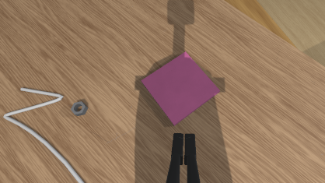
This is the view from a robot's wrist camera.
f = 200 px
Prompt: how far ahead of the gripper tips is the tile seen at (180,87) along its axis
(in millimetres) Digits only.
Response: 150

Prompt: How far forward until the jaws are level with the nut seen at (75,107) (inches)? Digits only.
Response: 5.2

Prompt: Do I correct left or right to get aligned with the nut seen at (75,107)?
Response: left

